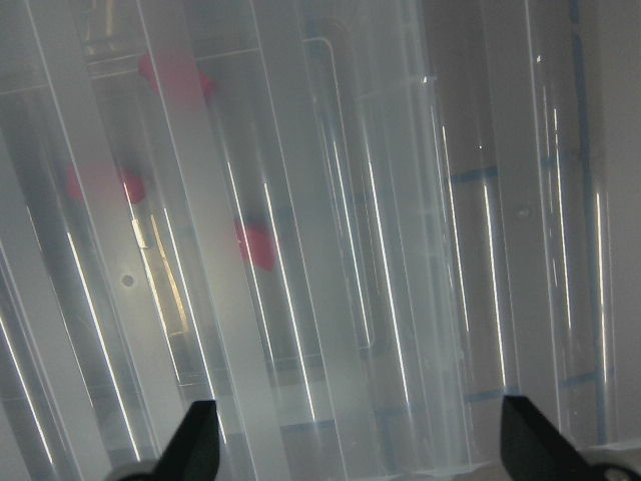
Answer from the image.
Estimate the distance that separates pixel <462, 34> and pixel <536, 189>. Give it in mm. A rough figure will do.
163 mm.
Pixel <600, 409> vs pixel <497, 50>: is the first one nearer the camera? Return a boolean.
False
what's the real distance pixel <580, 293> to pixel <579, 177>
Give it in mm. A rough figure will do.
119 mm.
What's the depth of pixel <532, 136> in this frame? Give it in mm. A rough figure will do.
441 mm.
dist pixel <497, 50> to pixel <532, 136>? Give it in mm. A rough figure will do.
87 mm.
